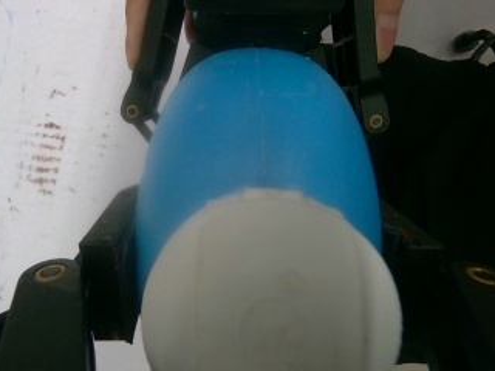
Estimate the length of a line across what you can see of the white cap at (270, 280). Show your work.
Actual size ≈ 4.0 cm
Edges: (149, 280), (392, 280)
Size in pixels = 392 - 149 = 243 px
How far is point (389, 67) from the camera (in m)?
0.404
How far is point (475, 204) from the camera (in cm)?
32.1
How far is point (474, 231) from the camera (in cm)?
31.8
